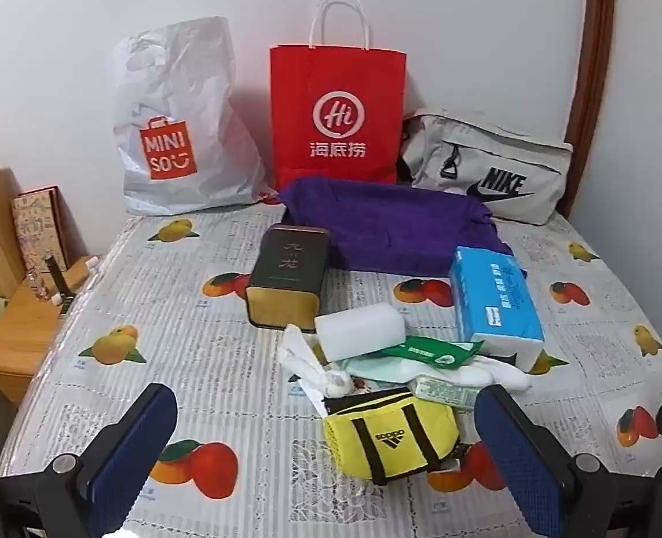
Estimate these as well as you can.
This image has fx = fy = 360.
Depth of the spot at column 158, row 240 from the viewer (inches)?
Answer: approximately 20.6 in
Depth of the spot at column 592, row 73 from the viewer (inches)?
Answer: approximately 23.2 in
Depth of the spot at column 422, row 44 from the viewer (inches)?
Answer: approximately 23.6 in
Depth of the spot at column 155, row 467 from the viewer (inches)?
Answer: approximately 9.8 in
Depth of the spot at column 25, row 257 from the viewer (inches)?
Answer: approximately 27.0 in
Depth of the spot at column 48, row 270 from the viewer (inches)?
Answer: approximately 24.5 in
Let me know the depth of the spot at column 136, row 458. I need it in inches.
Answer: approximately 2.8 in
